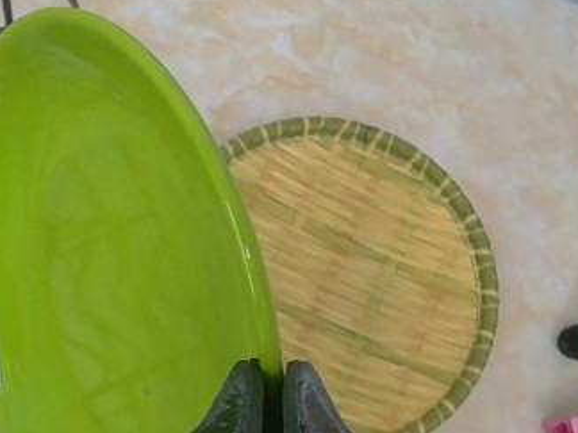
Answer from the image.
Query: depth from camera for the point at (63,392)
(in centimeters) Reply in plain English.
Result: The camera is separated from the point at (63,392) by 22.5 cm.
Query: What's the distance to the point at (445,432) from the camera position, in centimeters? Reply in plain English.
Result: The camera sees the point at (445,432) at a depth of 39.9 cm.
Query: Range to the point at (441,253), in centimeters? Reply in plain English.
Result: From the lens, the point at (441,253) is about 41.4 cm away.
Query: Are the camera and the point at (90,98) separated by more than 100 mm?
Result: Yes.
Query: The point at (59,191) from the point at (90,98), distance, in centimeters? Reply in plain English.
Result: Measured point to point, the point at (59,191) and the point at (90,98) are 3.3 cm apart.
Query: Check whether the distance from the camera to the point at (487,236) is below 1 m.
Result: Yes.
